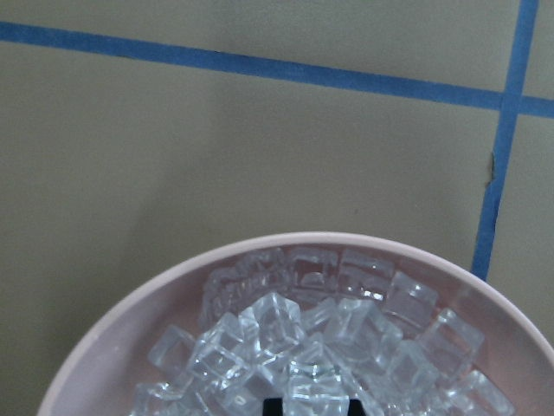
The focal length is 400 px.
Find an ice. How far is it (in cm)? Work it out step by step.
Position in the image: (410, 301)
Endpoints: (387, 294), (430, 319)
Apparent size = sqrt((430 - 387)**2 + (319 - 294)**2) = 50 px
True size ~ 2.1 cm
Distance = focal length * true size / apparent size = 400 * 2.1 / 50 = 16.8 cm
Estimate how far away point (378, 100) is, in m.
0.22
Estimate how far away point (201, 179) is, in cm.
22.3
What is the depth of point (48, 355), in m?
0.23
